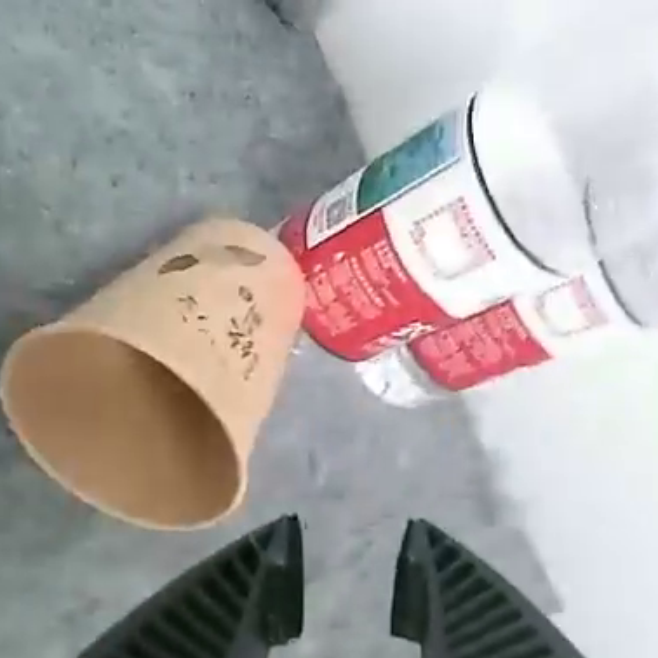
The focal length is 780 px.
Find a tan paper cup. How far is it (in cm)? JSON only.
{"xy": [140, 399], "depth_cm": 26.4}
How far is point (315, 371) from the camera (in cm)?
33.5
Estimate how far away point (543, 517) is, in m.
0.403
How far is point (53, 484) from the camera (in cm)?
24.1
